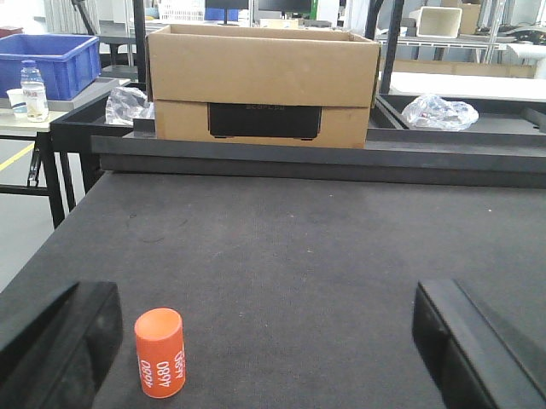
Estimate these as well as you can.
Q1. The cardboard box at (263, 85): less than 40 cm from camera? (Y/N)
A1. N.

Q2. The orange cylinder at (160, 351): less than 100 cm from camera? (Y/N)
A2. Y.

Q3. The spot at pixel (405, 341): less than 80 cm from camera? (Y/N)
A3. Y.

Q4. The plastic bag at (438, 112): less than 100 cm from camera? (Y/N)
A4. N.

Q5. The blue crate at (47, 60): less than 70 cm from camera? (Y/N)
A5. N.

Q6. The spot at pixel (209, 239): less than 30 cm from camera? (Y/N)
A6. N.

